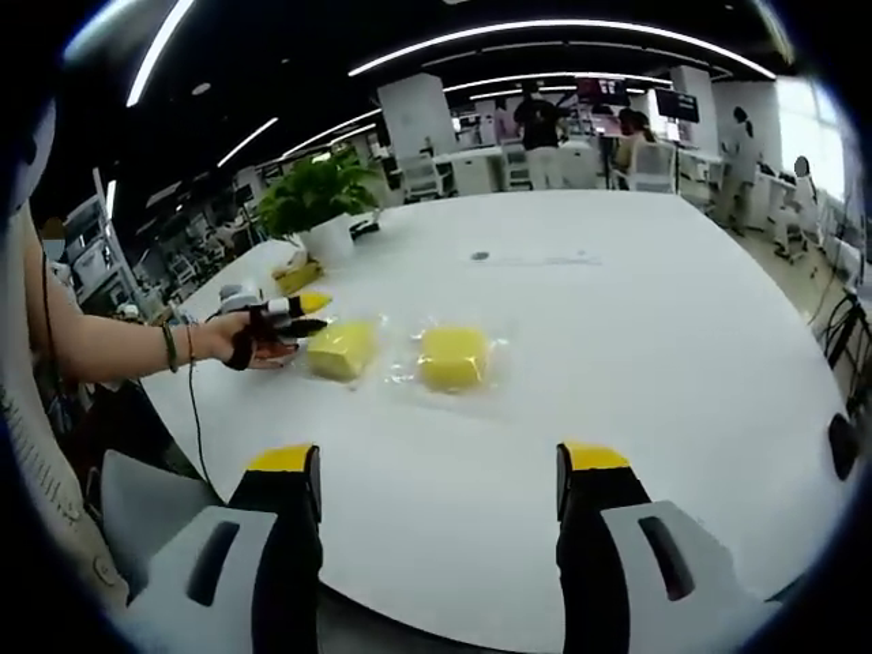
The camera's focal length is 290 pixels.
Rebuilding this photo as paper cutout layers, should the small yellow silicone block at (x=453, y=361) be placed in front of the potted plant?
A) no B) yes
B) yes
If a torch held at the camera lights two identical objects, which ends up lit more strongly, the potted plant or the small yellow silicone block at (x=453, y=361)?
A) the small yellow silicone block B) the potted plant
A) the small yellow silicone block
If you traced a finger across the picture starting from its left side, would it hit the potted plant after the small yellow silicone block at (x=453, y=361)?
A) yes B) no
B) no
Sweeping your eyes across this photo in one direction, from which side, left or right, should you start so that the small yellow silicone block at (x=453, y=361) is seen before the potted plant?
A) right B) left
A) right
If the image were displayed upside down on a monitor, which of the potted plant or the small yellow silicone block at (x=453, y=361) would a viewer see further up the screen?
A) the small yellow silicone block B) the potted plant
A) the small yellow silicone block
